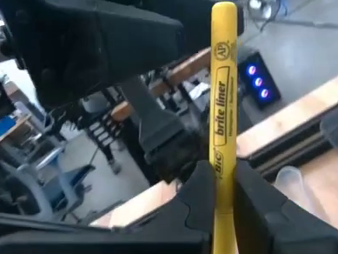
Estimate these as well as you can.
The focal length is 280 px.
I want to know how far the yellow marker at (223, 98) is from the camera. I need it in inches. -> It's 3.9 in away.
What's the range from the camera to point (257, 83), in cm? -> It's 253.5 cm away.
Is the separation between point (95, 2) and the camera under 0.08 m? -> No
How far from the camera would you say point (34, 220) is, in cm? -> It's about 46.3 cm away.
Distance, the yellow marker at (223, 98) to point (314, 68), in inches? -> I'd say 113.7 in.
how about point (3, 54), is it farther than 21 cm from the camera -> No
